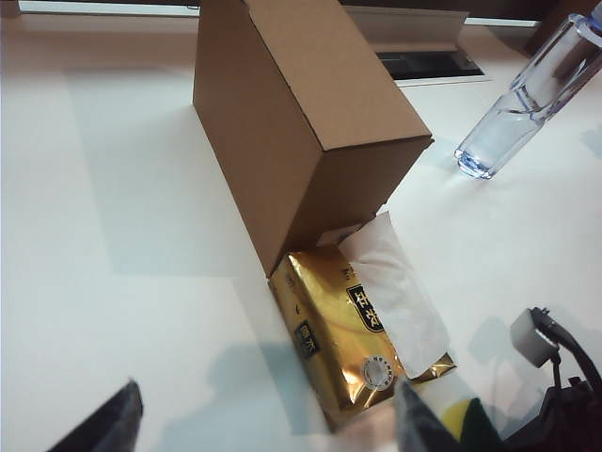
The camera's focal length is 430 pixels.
the tissue pack seen at (352, 364) from gripper fingertips - 0.230m
the cardboard box seen at (314, 134) fingertip range - 0.195m
